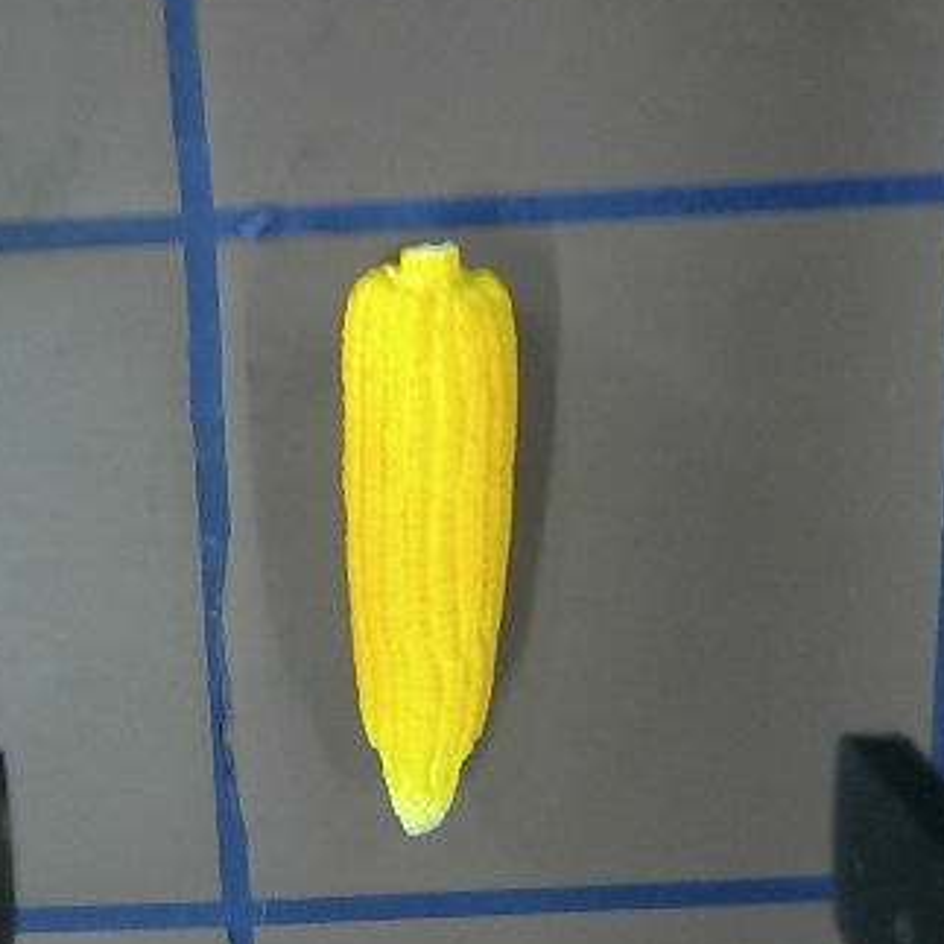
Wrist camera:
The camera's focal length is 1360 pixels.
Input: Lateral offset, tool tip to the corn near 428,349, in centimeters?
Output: right 1.8 cm
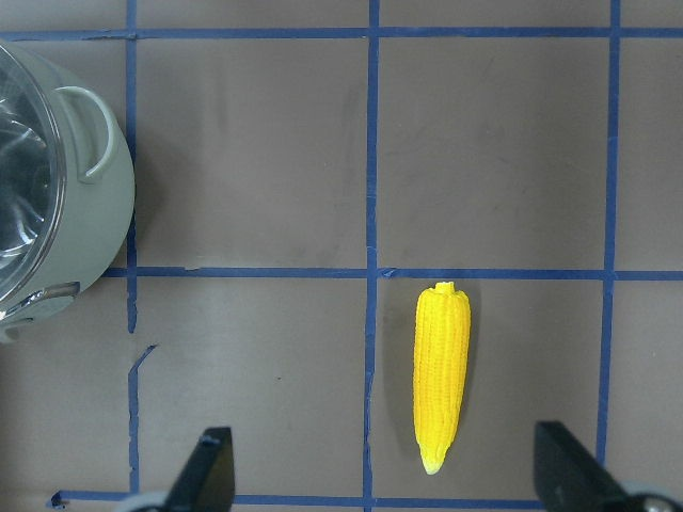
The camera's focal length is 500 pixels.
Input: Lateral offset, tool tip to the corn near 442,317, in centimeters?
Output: right 7.6 cm
